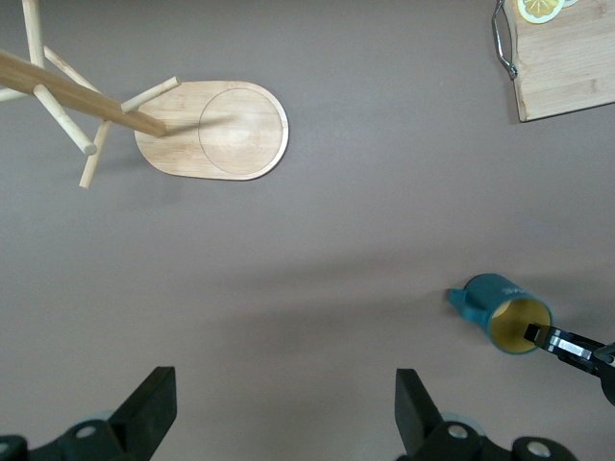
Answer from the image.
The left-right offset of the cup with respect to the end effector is 22.1 centimeters to the right.
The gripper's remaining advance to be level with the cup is 26.9 centimeters.
